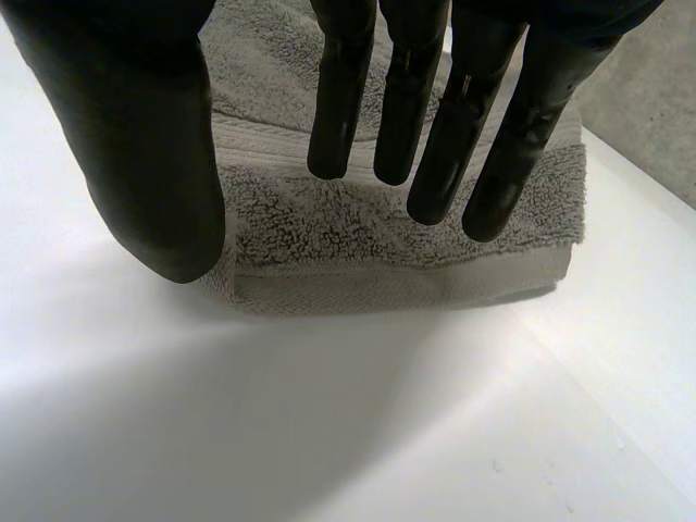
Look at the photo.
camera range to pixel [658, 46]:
56 cm
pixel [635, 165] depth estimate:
59 cm
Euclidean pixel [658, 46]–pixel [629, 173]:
18 cm
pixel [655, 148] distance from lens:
58 cm
